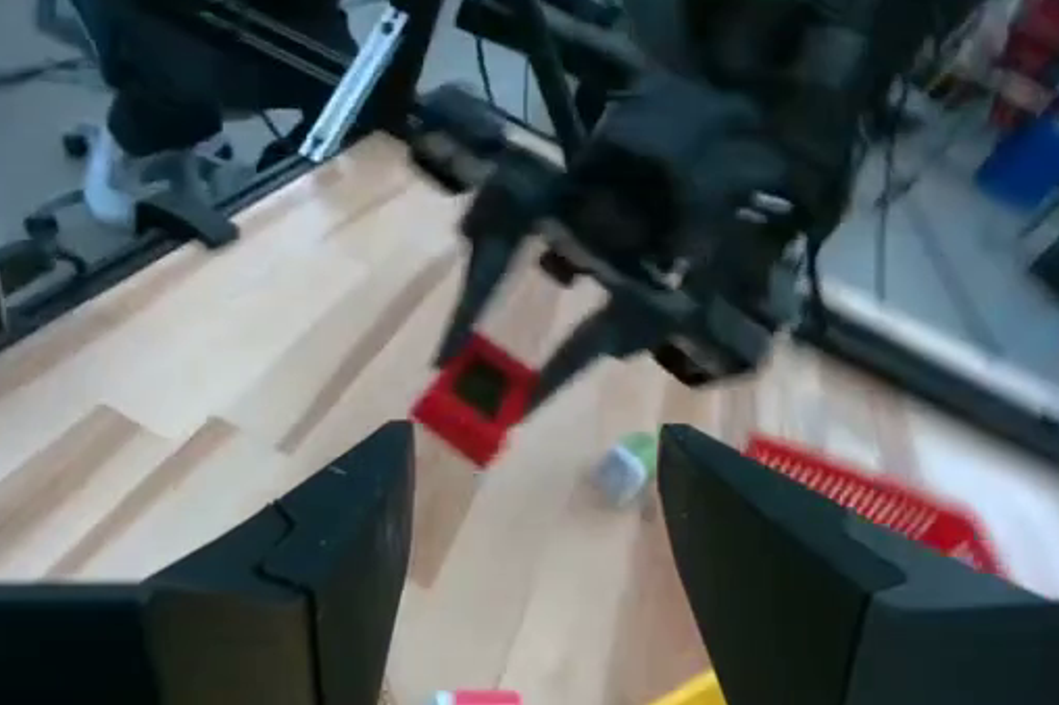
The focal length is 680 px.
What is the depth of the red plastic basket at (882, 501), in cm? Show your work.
True span ~ 15.0 cm
Edge pixels: (752, 441), (991, 550)
Span in the image = sqrt((991 - 752)**2 + (550 - 441)**2) = 263 px
Depth = focal length * true span / span in the image = 680 * 15.0 / 263 = 38.8 cm
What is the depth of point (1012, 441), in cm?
60.1
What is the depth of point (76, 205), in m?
1.58
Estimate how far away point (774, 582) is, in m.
0.07
